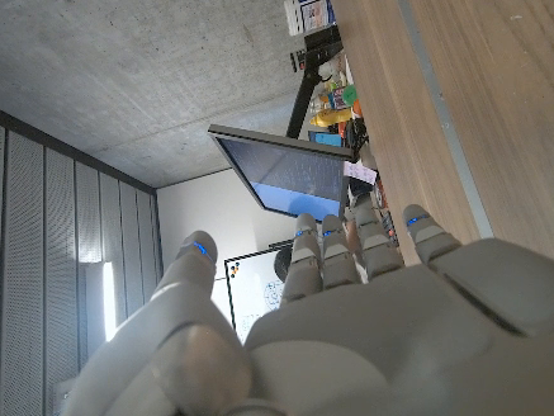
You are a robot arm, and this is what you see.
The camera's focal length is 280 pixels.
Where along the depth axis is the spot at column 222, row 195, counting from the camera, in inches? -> 99.3 in
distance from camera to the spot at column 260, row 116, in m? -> 1.909 m
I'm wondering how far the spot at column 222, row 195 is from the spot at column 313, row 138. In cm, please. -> 107.6 cm
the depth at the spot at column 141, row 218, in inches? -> 90.9 in
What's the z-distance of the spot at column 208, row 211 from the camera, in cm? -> 250.9 cm
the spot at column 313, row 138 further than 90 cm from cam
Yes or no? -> yes
